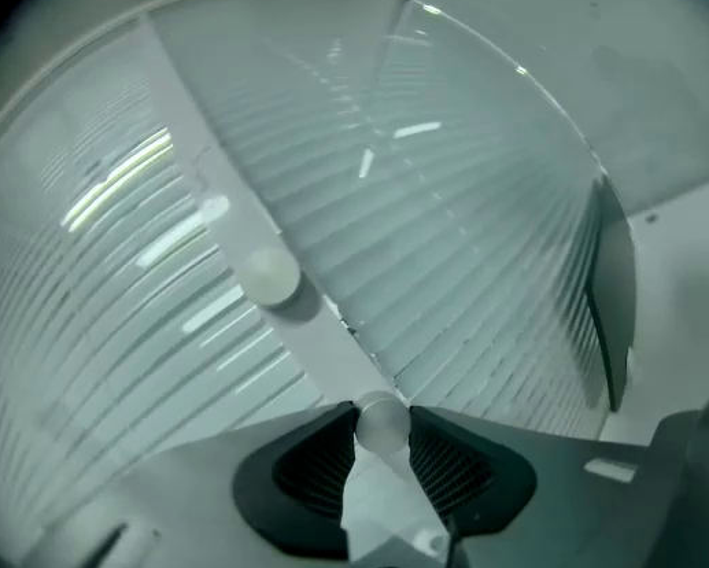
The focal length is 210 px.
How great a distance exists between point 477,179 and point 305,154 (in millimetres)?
191

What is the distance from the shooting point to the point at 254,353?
123 millimetres

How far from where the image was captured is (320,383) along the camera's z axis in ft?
0.35

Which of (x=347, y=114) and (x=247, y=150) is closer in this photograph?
(x=247, y=150)

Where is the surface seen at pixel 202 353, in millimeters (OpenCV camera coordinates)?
(-100, 42, 117)

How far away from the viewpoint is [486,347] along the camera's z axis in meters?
0.15

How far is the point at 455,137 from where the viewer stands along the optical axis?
0.731 ft

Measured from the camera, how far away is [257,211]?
125 millimetres

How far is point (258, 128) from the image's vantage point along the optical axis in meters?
0.17

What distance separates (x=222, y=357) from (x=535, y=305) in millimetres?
290

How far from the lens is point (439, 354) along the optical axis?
0.468ft

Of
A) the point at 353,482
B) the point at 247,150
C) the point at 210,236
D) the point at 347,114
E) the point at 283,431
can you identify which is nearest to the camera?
the point at 283,431

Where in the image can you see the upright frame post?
[202,163]

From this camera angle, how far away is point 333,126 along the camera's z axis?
184mm

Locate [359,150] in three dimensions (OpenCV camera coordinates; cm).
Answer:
(0.3, -12.7, 18.2)

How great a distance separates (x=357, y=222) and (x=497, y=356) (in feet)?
0.55

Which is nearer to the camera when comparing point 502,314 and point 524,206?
point 502,314

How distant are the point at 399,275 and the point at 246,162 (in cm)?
15.6
